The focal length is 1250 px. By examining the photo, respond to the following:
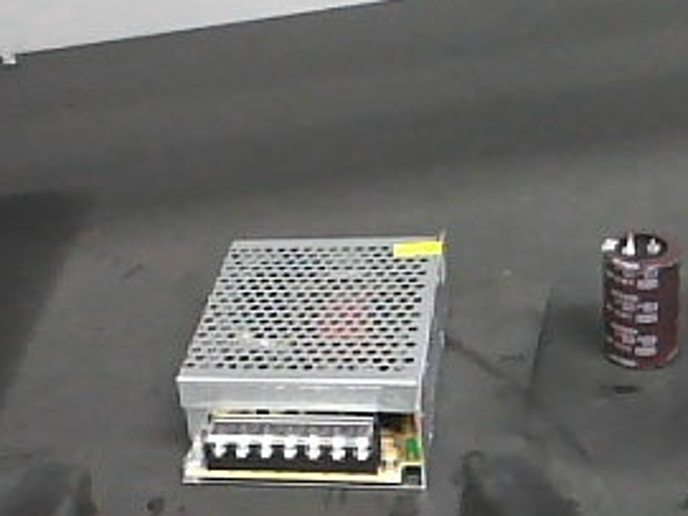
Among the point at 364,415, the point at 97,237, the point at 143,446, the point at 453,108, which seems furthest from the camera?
the point at 453,108

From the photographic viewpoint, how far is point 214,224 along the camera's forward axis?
67.7 cm

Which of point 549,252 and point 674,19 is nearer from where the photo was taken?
point 549,252

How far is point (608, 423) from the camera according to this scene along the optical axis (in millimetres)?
502

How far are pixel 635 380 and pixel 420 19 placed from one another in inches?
17.40

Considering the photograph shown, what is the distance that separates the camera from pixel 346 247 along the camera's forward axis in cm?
56.3

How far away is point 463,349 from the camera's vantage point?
1.822 feet

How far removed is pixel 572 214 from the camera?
2.117ft

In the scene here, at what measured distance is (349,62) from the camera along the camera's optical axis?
33.46 inches

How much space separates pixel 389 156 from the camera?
2.379ft

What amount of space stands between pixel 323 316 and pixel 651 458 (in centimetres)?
13.8

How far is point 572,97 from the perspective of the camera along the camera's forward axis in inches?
30.07

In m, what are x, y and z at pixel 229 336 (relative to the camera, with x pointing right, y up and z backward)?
(-0.047, -0.032, -0.511)

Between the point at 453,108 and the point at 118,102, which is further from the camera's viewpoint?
the point at 118,102

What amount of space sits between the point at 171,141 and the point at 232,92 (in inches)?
2.88

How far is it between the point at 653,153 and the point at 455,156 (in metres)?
0.107

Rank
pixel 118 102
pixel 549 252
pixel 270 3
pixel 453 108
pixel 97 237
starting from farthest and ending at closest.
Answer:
1. pixel 270 3
2. pixel 118 102
3. pixel 453 108
4. pixel 97 237
5. pixel 549 252

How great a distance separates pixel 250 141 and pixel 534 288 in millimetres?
241

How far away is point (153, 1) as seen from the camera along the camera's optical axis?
0.925 metres

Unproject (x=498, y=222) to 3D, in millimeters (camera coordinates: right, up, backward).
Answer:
(79, 18, -646)

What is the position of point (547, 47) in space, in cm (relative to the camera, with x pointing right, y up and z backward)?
(13.3, 13.9, -83.5)

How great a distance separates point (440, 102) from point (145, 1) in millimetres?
271
